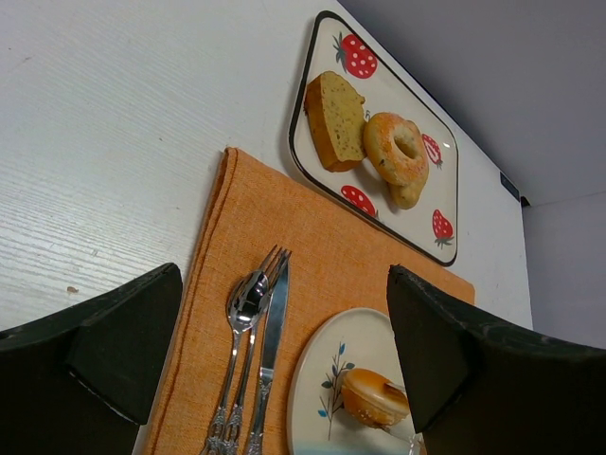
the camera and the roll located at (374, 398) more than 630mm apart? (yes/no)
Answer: No
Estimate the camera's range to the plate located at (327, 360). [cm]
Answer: Approx. 37.1cm
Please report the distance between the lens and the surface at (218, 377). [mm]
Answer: Approx. 298mm
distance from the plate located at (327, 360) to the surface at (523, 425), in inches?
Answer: Approx. 12.7in
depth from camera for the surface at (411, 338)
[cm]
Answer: Approx. 11.7cm
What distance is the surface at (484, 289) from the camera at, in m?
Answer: Approx. 0.661m
